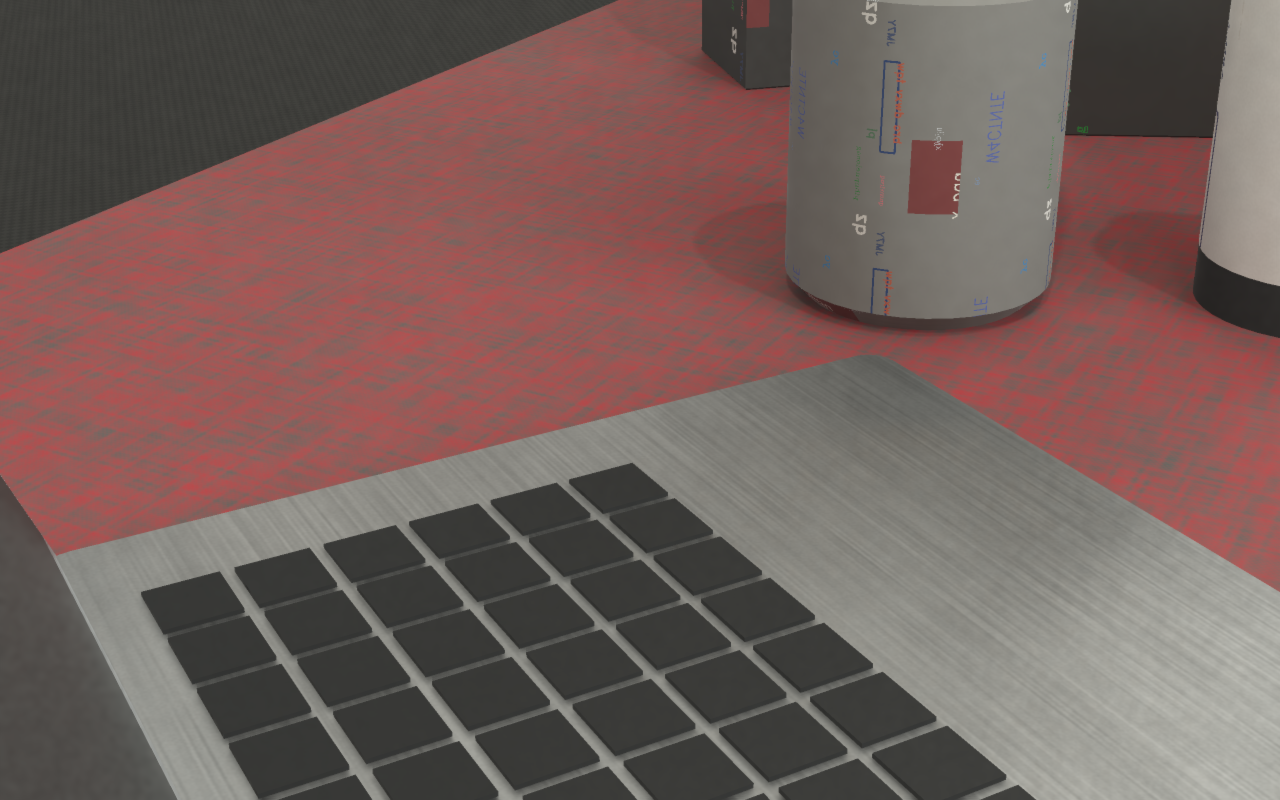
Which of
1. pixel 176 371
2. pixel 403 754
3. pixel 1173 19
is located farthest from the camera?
pixel 1173 19

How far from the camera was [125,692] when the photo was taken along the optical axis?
325 mm

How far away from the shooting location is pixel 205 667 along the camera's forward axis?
13.05 inches

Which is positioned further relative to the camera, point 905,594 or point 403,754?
point 905,594

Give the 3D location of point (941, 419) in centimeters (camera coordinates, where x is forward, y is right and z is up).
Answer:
(42.5, 7.1, -0.5)

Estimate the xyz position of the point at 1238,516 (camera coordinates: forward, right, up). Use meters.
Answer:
(0.406, 0.135, -0.026)

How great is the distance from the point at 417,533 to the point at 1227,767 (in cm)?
16.7

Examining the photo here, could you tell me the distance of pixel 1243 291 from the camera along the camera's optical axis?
19.64 inches

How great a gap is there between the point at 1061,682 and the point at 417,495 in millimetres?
145

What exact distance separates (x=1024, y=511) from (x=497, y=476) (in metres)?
0.12

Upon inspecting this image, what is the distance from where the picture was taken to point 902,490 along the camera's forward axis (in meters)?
0.39

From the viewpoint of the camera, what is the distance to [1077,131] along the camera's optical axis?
0.66m

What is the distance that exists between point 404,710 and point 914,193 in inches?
8.92

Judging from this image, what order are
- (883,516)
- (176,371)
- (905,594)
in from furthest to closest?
1. (176,371)
2. (883,516)
3. (905,594)

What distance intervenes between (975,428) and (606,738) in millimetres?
147

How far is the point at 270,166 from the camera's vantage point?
2.095 feet

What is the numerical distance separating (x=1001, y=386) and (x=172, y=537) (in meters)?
0.22

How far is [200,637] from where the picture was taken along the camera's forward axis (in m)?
0.34

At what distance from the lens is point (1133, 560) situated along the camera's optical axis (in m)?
0.37

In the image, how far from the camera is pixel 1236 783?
0.30 m

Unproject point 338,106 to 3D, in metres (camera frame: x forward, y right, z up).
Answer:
(3.952, -0.663, 0.645)

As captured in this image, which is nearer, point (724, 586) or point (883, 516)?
point (724, 586)

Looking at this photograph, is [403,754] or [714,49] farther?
[714,49]
